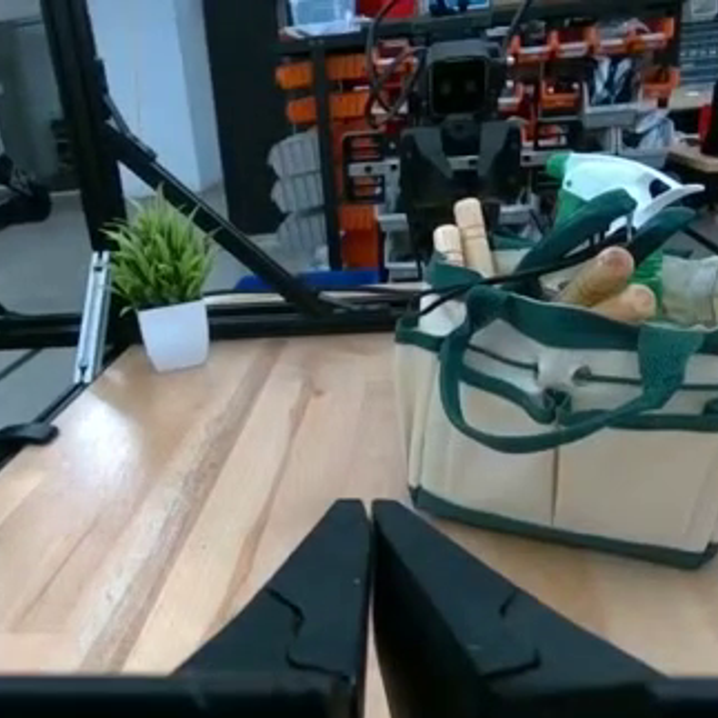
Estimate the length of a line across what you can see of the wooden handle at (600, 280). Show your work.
True size ≈ 3.1 cm
Edge pixels: (578, 303), (628, 253)
Size in the image = sqrt((628 - 578)^2 + (303 - 253)^2) = 71 px
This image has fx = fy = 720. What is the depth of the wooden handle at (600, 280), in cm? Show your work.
Distance from the camera = focal length * true size / size in the image = 720 * 3.1 / 71 = 31.4 cm
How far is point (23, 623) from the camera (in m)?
0.401
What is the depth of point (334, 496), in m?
0.484
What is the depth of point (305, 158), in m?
2.784
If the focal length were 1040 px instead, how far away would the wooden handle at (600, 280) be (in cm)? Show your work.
Distance from the camera = focal length * true size / size in the image = 1040 * 3.1 / 71 = 45.4 cm
